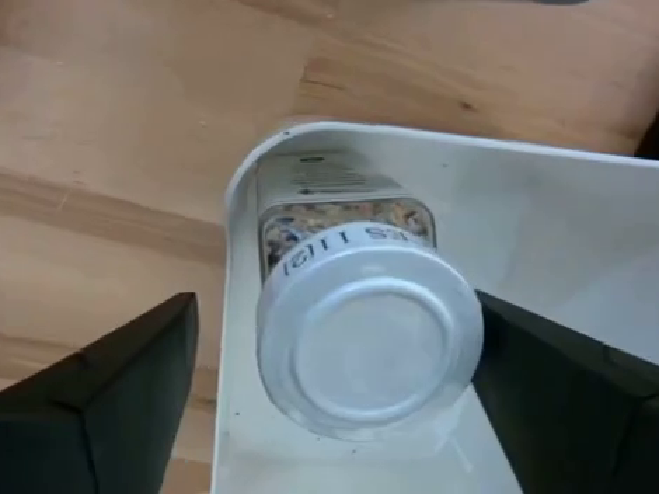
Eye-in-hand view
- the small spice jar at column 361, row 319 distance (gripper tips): 1 in
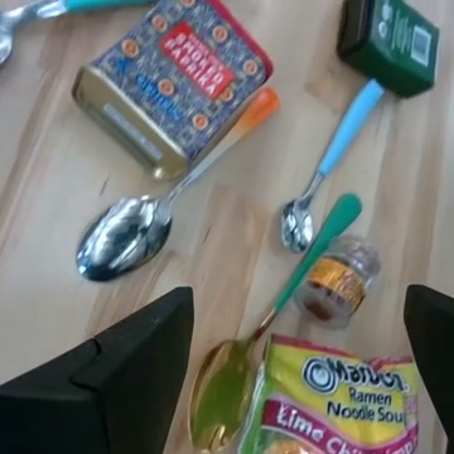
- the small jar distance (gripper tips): 6 in
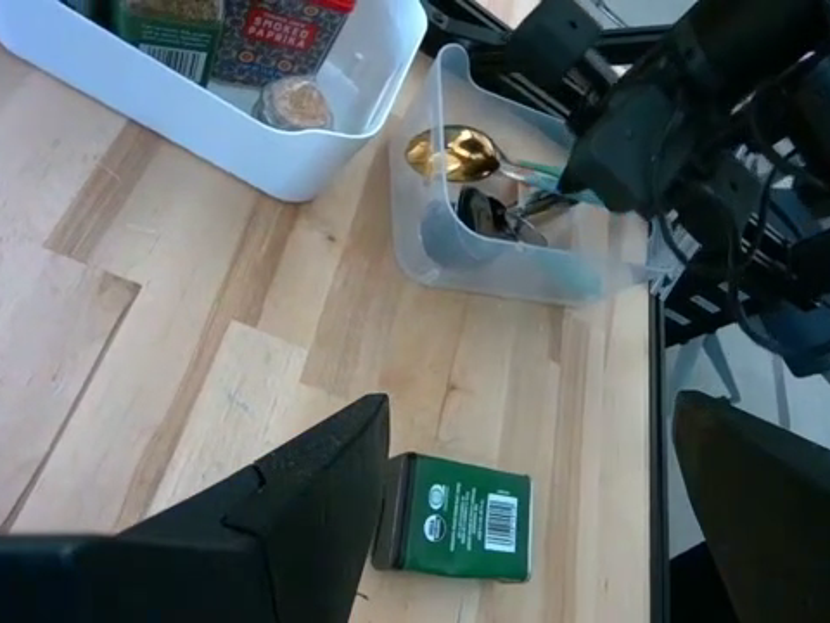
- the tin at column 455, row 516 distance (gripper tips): 8 in
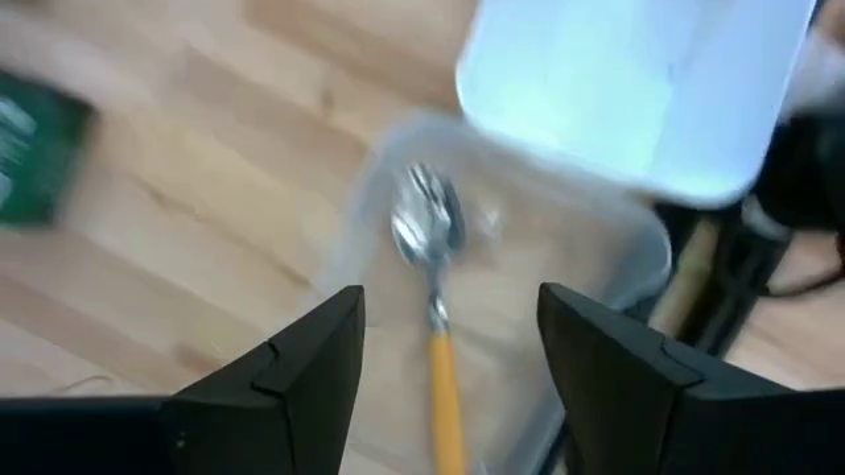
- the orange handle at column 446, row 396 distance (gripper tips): 7 in
